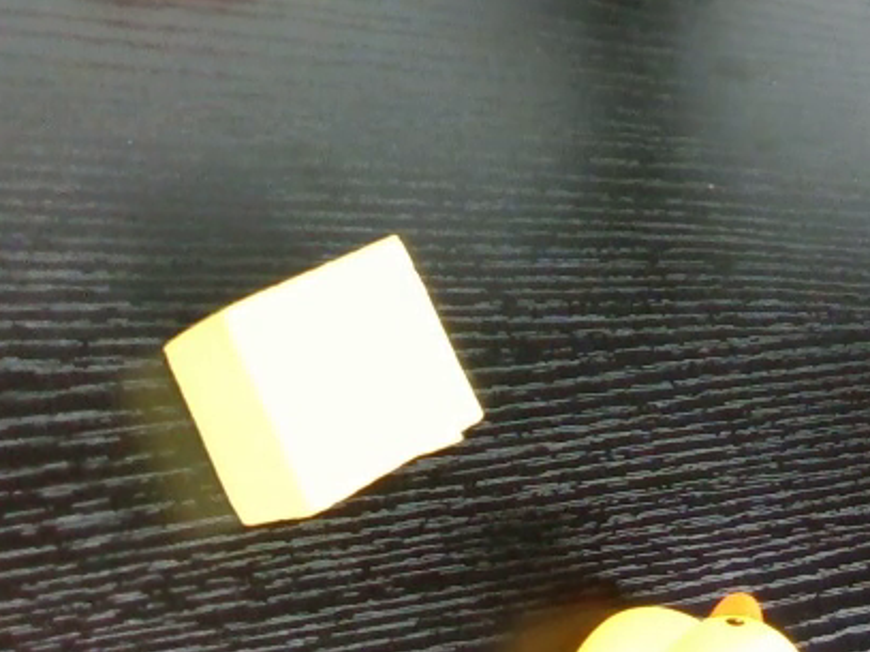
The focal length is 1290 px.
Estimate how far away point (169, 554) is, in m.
0.230
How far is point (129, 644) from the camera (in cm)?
22.2
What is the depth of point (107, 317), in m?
0.237
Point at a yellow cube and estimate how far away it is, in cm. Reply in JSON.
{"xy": [323, 377], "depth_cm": 21.8}
